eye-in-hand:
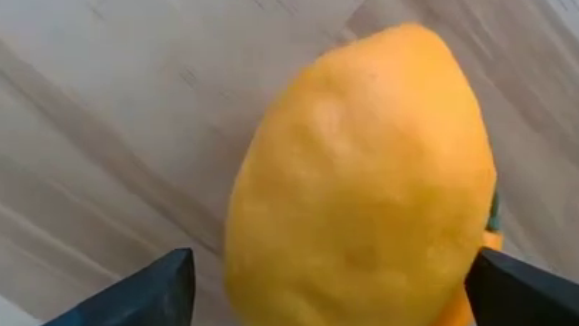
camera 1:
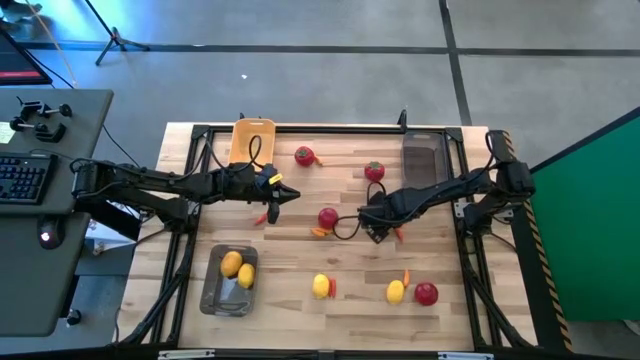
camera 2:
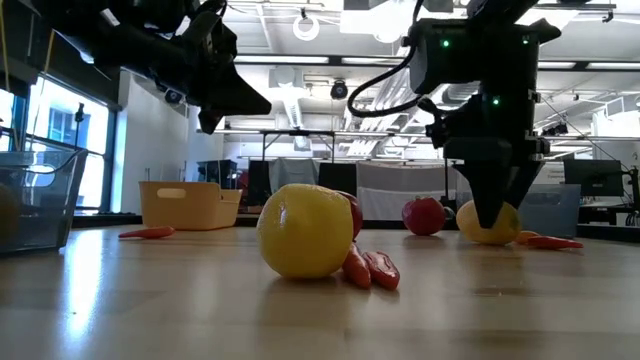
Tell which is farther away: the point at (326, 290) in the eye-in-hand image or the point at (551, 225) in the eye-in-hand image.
The point at (551, 225) in the eye-in-hand image.

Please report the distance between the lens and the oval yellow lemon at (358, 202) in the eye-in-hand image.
About 3.3 inches.

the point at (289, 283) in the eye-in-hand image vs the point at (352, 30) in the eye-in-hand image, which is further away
The point at (352, 30) in the eye-in-hand image.

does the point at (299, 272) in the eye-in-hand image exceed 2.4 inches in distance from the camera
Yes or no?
Yes.

